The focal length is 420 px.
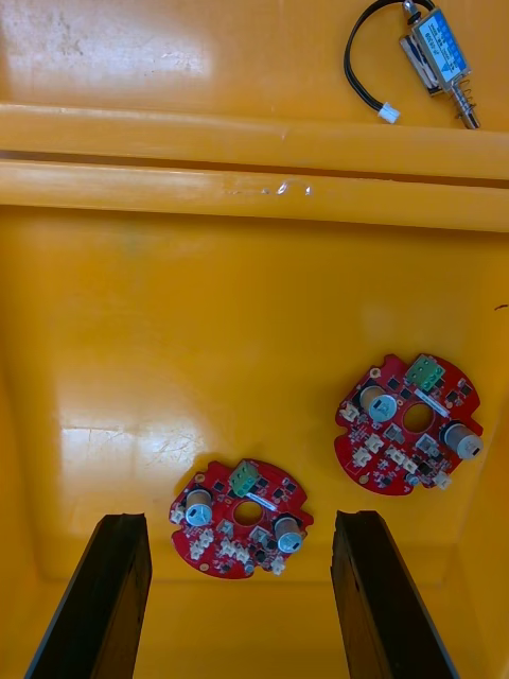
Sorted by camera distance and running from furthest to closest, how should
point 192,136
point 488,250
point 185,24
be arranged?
point 488,250
point 185,24
point 192,136

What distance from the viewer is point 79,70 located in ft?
0.606

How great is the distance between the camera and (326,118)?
19.3 centimetres

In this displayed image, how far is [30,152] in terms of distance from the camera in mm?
139

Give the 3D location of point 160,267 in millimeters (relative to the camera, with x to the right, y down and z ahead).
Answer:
(-44, -32, 219)

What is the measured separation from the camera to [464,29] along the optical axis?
0.181 metres

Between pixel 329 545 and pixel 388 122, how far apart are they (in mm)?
270

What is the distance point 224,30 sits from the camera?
180 millimetres

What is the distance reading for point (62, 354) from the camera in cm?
23.7

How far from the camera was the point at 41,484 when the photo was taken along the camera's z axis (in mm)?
270

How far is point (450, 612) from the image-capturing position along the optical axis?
11.67 inches

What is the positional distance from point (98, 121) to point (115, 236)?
8.3cm

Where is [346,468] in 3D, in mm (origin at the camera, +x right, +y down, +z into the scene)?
(62, 84, 252)

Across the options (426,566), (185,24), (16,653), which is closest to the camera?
(185,24)

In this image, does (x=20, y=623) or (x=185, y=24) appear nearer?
(x=185, y=24)

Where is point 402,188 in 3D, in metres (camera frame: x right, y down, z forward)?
(0.055, -0.049, 0.144)

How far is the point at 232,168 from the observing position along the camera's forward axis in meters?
0.142

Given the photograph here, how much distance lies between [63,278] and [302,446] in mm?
171

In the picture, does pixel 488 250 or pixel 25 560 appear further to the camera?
pixel 25 560

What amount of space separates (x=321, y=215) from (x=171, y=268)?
0.097m

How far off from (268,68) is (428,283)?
0.134 metres

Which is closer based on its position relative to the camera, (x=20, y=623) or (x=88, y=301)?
(x=88, y=301)

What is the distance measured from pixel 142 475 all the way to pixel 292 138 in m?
0.221
